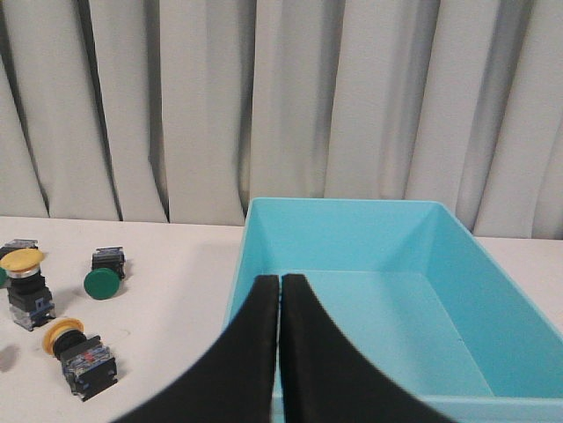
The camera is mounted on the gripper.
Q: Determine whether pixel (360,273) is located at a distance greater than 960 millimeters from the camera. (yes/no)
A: no
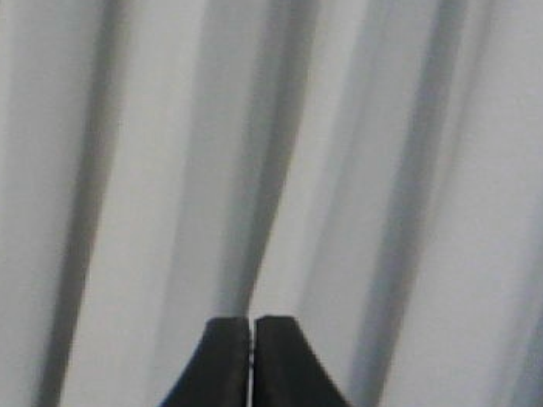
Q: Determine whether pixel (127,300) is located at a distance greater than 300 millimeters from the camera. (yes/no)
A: yes
